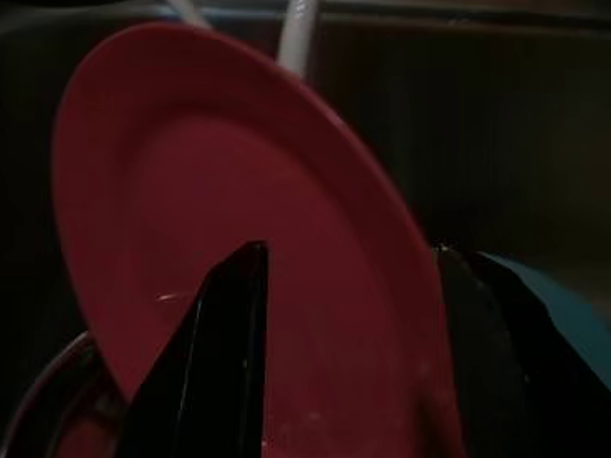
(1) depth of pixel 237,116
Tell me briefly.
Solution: Close to 212 mm.
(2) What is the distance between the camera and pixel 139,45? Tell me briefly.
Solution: It's about 221 mm away.
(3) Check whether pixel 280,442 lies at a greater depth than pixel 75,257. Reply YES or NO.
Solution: NO.
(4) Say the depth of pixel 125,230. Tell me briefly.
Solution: About 306 mm from the camera.
